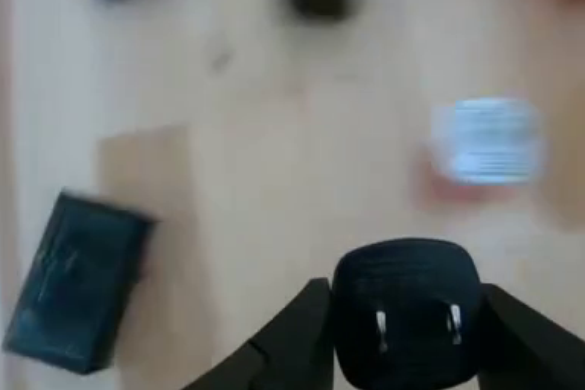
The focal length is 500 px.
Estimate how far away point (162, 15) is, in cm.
21.7
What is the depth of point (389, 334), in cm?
8.9
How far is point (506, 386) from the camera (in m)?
0.08
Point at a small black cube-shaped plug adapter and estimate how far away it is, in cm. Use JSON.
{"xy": [81, 278], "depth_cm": 18.3}
